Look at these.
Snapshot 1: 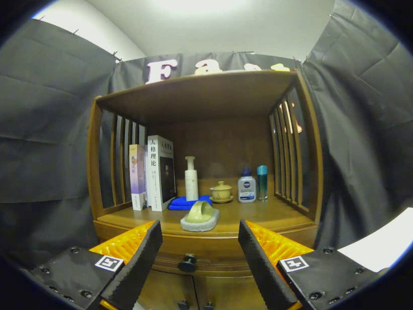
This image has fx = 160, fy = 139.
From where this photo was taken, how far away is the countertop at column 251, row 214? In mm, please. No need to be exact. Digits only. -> 392
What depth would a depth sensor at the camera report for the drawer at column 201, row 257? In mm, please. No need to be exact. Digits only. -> 282
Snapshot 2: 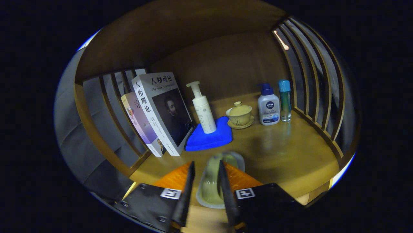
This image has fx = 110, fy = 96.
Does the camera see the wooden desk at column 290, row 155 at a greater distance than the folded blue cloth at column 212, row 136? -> no
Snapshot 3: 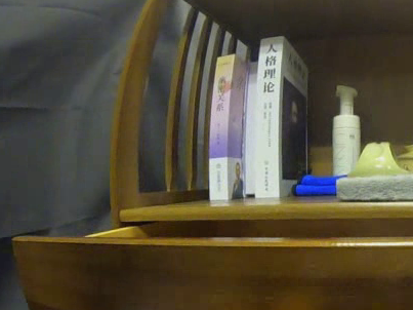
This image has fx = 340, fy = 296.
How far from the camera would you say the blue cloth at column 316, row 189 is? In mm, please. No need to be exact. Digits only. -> 419
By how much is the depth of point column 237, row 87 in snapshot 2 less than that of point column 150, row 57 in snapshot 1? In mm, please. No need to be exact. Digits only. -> 1068
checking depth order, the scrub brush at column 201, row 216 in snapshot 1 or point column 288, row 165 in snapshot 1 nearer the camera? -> scrub brush at column 201, row 216 in snapshot 1
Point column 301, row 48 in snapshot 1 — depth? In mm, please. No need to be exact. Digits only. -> 1787
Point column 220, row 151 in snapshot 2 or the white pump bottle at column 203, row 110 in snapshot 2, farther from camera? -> white pump bottle at column 203, row 110 in snapshot 2
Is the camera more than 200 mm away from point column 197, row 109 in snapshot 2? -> yes
